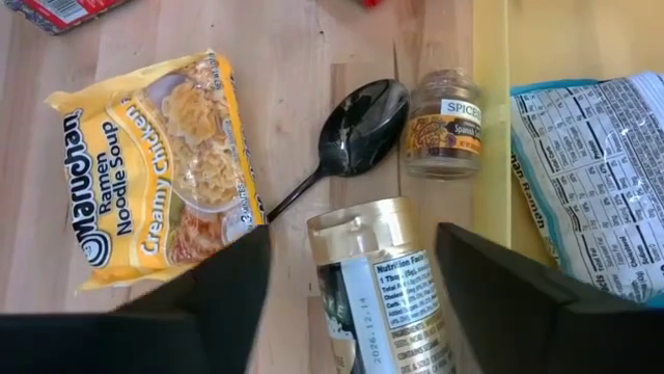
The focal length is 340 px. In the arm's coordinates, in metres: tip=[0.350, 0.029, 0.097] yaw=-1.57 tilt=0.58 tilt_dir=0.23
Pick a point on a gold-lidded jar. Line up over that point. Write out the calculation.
Gold-lidded jar: pixel (379, 275)
Spot straight below the gripper: (367, 246)
Offset right in the image ≈ 0.005 m
Offset up in the image ≈ -0.013 m
Image right, in the arm's axes = (cos(yaw), sin(yaw)) = (cos(-1.57), sin(-1.57)) = (0.001, -1.000)
Image up, in the arm's axes = (-sin(yaw), cos(yaw)) = (1.000, 0.001)
Move = offset right × image right + offset up × image up = 0.005 × (0.001, -1.000) + (-0.013) × (1.000, 0.001) = (-0.013, -0.005) m
Goal = tip + move = (0.350, 0.029) + (-0.013, -0.005) = (0.337, 0.024) m
Length of the move = √((-0.013)² + (-0.005)²) = 0.014 m
Already lined up (within 0.02 m)? 0.014 < 0.02, so yes
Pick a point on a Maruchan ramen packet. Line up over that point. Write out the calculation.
Maruchan ramen packet: pixel (156, 165)
Spot straight below the gripper: (367, 246)
Offset right in the image ≈ -0.121 m
Offset up in the image ≈ 0.046 m
Image right, in the arm's axes = (cos(yaw), sin(yaw)) = (cos(-1.57), sin(-1.57)) = (0.001, -1.000)
Image up, in the arm's axes = (-sin(yaw), cos(yaw)) = (1.000, 0.001)
Move = offset right × image right + offset up × image up = -0.121 × (0.001, -1.000) + 0.046 × (1.000, 0.001) = (0.046, 0.121) m
Goal = tip + move = (0.350, 0.029) + (0.046, 0.121) = (0.396, 0.150) m
Length of the move = √(0.046² + 0.121²) = 0.129 m
Already lined up (within 0.02 m)? 0.129 ≥ 0.02, so no
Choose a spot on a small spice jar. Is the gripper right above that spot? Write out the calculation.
Small spice jar: pixel (446, 123)
Spot straight below the gripper: (367, 246)
Offset right in the image ≈ 0.042 m
Offset up in the image ≈ 0.065 m
Image right, in the arm's axes = (cos(yaw), sin(yaw)) = (cos(-1.57), sin(-1.57)) = (0.001, -1.000)
Image up, in the arm's axes = (-sin(yaw), cos(yaw)) = (1.000, 0.001)
Move = offset right × image right + offset up × image up = 0.042 × (0.001, -1.000) + 0.065 × (1.000, 0.001) = (0.065, -0.042) m
Goal = tip + move = (0.350, 0.029) + (0.065, -0.042) = (0.415, -0.013) m
Length of the move = √(0.065² + (-0.042)²) = 0.077 m
Lined up (within 0.02 m)? 0.077 ≥ 0.02, so no
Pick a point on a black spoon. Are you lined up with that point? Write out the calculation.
Black spoon: pixel (353, 135)
Spot straight below the gripper: (367, 246)
Offset right in the image ≈ -0.009 m
Offset up in the image ≈ 0.067 m
Image right, in the arm's axes = (cos(yaw), sin(yaw)) = (cos(-1.57), sin(-1.57)) = (0.001, -1.000)
Image up, in the arm's axes = (-sin(yaw), cos(yaw)) = (1.000, 0.001)
Move = offset right × image right + offset up × image up = -0.009 × (0.001, -1.000) + 0.067 × (1.000, 0.001) = (0.067, 0.009) m
Goal = tip + move = (0.350, 0.029) + (0.067, 0.009) = (0.417, 0.038) m
Length of the move = √(0.067² + 0.009²) = 0.068 m
Lined up (within 0.02 m)? 0.068 ≥ 0.02, so no
